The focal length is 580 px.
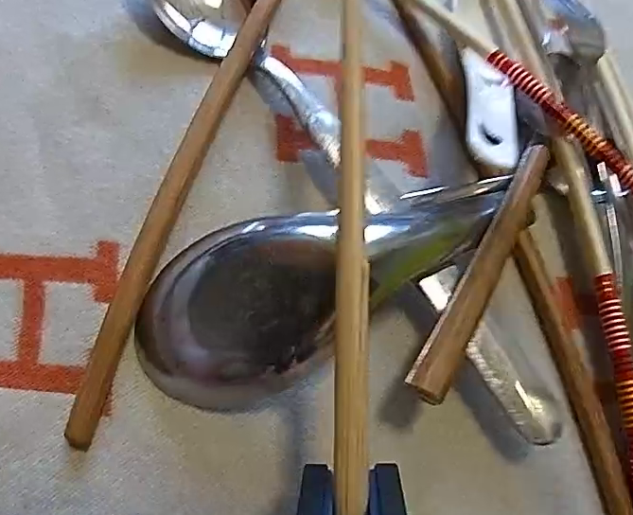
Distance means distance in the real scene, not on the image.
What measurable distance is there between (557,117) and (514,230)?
4.9cm

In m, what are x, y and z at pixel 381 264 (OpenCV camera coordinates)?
(0.015, 0.002, 0.135)

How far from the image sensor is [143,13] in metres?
0.175

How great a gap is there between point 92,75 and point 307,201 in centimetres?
7.8

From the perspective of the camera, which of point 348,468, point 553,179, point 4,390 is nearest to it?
point 348,468

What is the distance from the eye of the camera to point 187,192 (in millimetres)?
155

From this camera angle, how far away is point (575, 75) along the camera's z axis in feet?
0.610

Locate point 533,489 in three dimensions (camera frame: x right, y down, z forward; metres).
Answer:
(0.061, 0.064, 0.146)

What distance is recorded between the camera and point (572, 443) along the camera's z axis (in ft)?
0.502

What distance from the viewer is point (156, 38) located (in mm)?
173

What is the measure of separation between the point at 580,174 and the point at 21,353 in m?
0.170

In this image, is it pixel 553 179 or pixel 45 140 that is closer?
pixel 45 140

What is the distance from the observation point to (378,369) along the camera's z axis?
149 mm

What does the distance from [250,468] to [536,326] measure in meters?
0.092

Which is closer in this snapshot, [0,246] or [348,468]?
[348,468]

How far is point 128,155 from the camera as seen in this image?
6.17 inches

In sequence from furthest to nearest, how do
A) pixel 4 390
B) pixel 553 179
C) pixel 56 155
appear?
1. pixel 553 179
2. pixel 56 155
3. pixel 4 390

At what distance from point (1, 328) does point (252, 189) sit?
0.077 m

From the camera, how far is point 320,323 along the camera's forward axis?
0.433ft

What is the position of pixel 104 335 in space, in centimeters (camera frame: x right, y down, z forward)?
(-5.2, 1.8, 13.5)

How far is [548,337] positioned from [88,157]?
143 millimetres

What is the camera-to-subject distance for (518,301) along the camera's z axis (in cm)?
16.5
